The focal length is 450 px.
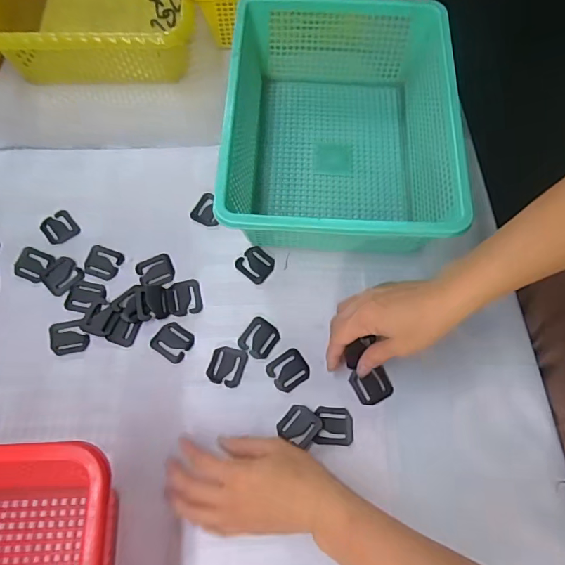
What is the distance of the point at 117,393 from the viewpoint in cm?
44.2

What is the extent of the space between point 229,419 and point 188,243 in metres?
0.200

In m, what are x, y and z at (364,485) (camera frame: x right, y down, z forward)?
(0.076, 0.188, 0.413)

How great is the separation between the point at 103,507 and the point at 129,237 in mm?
296

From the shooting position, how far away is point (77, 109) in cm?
57.7

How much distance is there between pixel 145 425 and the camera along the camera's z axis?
431 mm

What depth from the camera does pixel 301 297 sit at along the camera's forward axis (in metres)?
0.488

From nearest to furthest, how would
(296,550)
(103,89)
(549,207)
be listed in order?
1. (549,207)
2. (296,550)
3. (103,89)

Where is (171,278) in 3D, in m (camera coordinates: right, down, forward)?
(-0.121, -0.004, 0.490)

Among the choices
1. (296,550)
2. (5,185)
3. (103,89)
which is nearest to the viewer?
(296,550)

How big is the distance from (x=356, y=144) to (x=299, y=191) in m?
0.097

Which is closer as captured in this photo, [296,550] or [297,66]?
[296,550]

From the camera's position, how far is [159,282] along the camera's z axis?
0.487 metres

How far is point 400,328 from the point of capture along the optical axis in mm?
377

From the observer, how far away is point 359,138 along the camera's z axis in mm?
558

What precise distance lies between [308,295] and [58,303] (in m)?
0.267

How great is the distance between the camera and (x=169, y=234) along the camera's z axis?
509 millimetres

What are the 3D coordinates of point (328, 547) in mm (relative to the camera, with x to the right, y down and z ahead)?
(33, 192, 323)

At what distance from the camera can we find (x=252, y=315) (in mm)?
479

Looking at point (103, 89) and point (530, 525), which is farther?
point (103, 89)

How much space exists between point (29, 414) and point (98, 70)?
41.3cm

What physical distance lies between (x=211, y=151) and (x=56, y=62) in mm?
211
